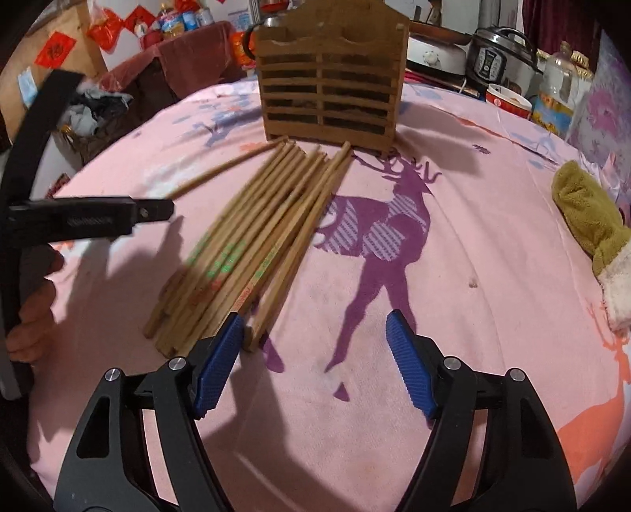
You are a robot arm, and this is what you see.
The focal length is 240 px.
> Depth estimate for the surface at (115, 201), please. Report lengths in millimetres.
100 millimetres
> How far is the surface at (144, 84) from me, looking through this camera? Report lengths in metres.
1.288 metres
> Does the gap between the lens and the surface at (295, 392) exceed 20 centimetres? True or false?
False
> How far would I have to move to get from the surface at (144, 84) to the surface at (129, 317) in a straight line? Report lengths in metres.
2.286 metres
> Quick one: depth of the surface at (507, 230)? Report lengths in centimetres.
15.3 centimetres
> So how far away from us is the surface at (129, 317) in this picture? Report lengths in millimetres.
122 millimetres
